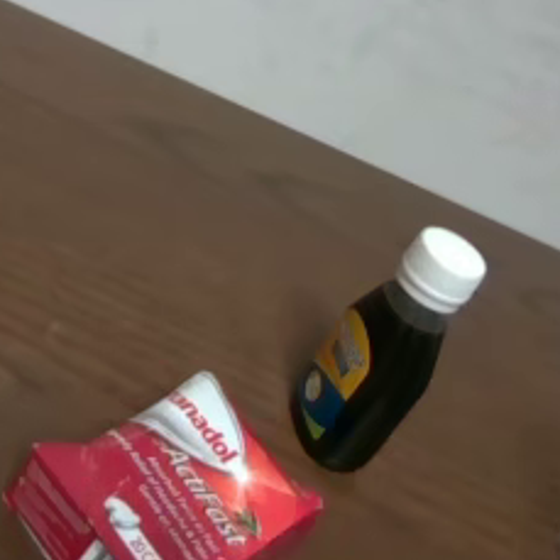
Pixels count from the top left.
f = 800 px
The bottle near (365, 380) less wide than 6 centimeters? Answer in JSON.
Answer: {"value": true}
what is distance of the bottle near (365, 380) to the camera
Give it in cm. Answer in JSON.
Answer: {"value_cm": 32.4}
